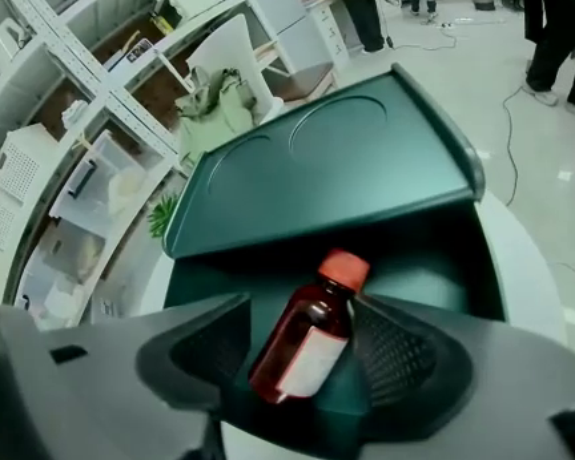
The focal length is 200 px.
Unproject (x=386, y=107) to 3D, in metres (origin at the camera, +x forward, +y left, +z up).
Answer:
(0.120, -0.074, 0.090)

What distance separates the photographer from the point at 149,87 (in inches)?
42.34

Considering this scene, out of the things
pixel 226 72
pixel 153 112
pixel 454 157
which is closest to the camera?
pixel 454 157

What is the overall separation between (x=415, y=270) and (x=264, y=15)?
1.51 meters

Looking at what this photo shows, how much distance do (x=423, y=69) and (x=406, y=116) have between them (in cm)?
174.7

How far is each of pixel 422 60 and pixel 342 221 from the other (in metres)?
1.99

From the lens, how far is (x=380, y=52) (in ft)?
4.60

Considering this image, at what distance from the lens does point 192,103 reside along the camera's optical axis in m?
0.76

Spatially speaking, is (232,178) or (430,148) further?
(232,178)

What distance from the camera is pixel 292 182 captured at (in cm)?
14.1

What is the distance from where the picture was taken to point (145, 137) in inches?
29.72

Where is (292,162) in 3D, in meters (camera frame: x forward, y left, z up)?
(0.150, -0.003, 0.052)

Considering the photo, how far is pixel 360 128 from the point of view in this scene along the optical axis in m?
0.13

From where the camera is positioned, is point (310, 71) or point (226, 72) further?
point (310, 71)

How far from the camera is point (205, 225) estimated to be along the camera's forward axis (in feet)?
0.57

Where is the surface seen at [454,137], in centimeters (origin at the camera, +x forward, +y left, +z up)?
(7.5, -8.5, 4.4)

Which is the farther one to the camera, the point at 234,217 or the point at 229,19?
the point at 229,19

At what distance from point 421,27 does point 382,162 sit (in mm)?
2884

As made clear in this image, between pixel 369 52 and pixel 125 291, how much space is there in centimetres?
317.4

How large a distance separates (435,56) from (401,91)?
76.42 inches

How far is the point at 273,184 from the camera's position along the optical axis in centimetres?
15.1

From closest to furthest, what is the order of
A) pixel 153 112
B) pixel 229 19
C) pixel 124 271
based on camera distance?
pixel 229 19 < pixel 153 112 < pixel 124 271

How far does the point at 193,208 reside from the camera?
0.647 feet
